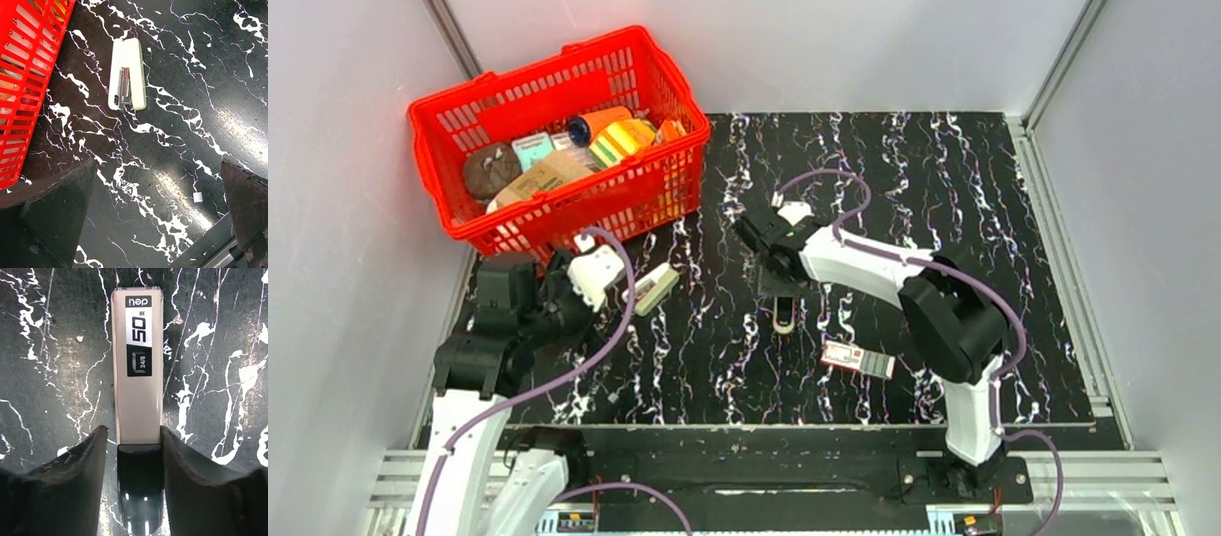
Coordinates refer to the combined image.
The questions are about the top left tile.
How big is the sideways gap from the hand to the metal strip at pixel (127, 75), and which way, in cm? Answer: Best guess: 4.7 centimetres left.
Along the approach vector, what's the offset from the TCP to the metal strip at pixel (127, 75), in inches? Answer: It's 7.4 inches.
